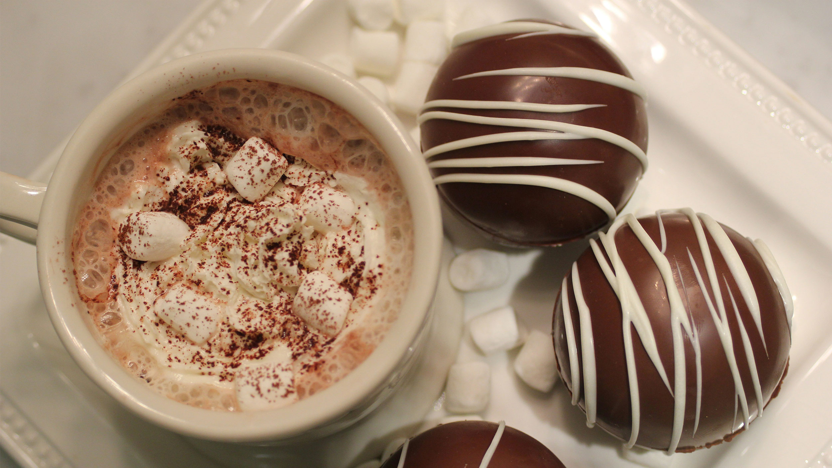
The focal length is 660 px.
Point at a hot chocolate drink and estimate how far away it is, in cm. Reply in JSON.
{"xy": [245, 247], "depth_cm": 15.7}
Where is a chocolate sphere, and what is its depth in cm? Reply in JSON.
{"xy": [673, 331], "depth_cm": 16.3}
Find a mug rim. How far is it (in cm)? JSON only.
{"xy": [180, 86], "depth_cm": 15.4}
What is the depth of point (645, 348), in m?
0.165
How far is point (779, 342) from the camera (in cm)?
17.1
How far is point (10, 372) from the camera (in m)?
0.204
